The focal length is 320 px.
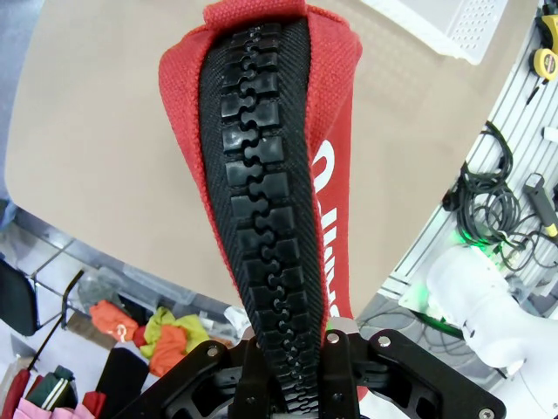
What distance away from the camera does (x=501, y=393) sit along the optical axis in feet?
1.110

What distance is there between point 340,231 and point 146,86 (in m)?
0.283

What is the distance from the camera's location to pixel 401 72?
324 millimetres

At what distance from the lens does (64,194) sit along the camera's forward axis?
1.201 feet

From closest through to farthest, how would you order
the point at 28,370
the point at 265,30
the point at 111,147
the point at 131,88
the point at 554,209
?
1. the point at 265,30
2. the point at 131,88
3. the point at 111,147
4. the point at 554,209
5. the point at 28,370

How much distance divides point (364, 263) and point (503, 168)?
0.358 metres

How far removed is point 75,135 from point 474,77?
0.514 m

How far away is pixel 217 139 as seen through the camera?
0.068 meters

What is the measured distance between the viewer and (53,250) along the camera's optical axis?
1.438 metres

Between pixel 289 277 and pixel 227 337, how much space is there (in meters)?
1.566

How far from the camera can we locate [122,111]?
0.328m

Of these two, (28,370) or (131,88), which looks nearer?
(131,88)

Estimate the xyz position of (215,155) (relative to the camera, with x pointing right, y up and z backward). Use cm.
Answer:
(-1.5, 1.3, -6.9)

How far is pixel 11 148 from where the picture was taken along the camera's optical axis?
33.1 cm

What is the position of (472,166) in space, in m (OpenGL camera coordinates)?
(0.359, 0.092, -0.517)

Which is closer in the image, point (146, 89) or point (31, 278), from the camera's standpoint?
point (146, 89)

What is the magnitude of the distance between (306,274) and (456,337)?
0.630 meters

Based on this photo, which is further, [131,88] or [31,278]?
[31,278]

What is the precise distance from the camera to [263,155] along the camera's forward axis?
6.6cm

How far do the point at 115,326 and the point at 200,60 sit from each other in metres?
1.642

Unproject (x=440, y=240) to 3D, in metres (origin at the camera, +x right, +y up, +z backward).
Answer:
(0.317, -0.051, -0.575)

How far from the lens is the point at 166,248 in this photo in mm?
406

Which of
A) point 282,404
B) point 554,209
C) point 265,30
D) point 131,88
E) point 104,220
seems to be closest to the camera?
point 265,30
